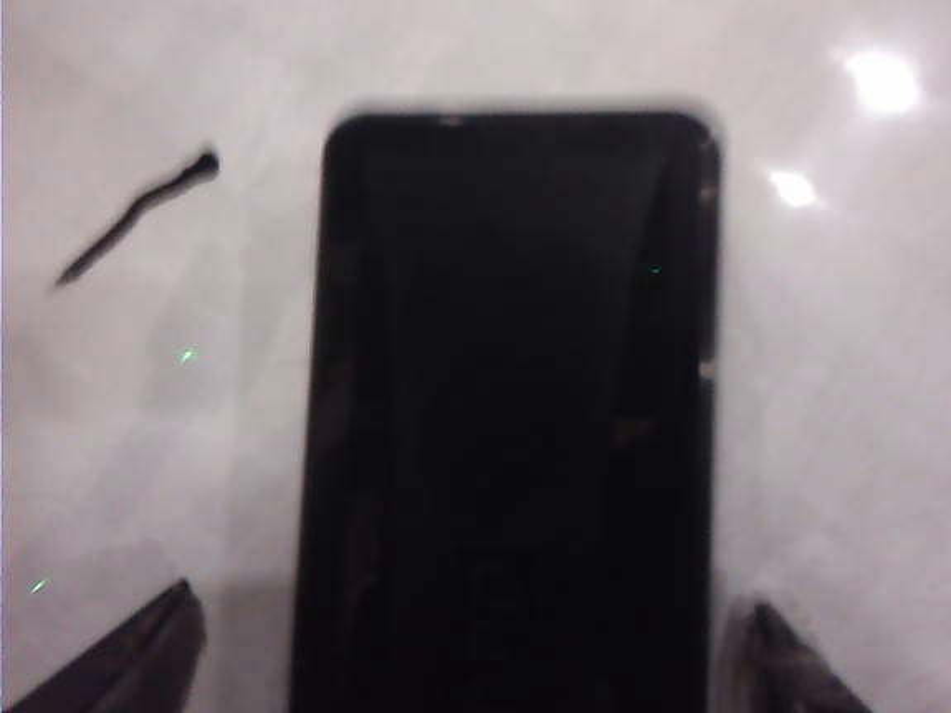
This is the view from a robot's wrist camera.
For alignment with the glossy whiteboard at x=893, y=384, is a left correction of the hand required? No.
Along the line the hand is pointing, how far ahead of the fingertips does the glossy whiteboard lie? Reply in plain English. Measured along the approach axis, the fingertips are short of the glossy whiteboard by 2.5 centimetres.
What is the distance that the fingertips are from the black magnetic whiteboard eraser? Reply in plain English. The straight-line distance between the gripper tips and the black magnetic whiteboard eraser is 2.5 centimetres.
